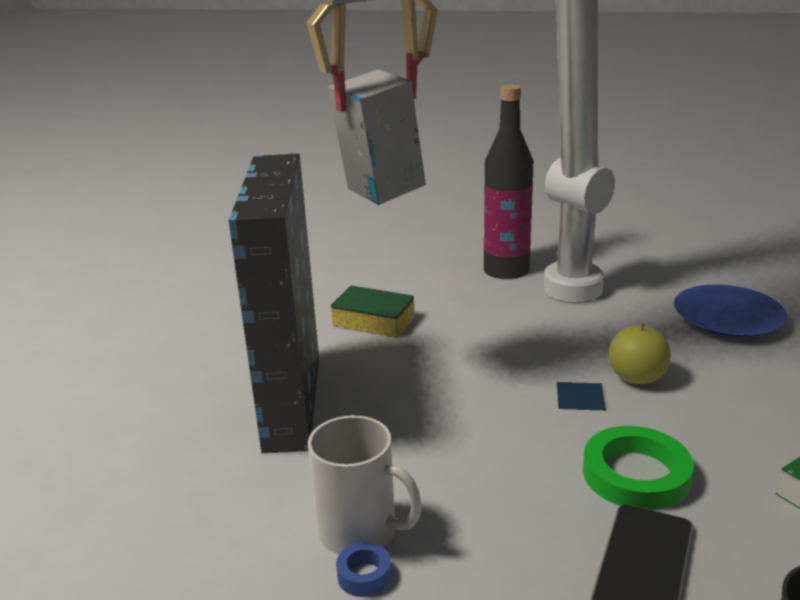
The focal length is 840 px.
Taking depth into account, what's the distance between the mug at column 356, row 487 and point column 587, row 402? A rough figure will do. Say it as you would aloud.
Thirty-eight centimetres.

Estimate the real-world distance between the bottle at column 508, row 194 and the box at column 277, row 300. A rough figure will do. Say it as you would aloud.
Fifty-three centimetres.

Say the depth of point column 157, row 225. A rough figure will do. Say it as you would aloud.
One hundred sixty-two centimetres.

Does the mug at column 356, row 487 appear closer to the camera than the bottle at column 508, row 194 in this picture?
Yes.

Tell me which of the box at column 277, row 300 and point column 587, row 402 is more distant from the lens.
Point column 587, row 402.

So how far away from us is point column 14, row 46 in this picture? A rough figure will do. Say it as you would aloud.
Three hundred thirty-eight centimetres.

